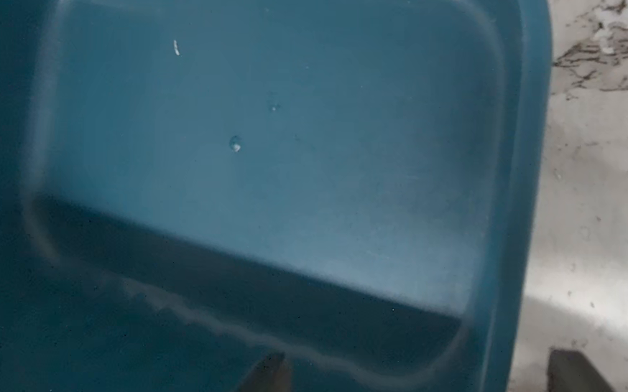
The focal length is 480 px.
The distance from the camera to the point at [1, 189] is 25.0 cm.
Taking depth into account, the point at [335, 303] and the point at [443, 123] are 7.5 cm apart.
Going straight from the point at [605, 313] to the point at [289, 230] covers 11.6 cm.
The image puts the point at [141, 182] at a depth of 23.2 cm.
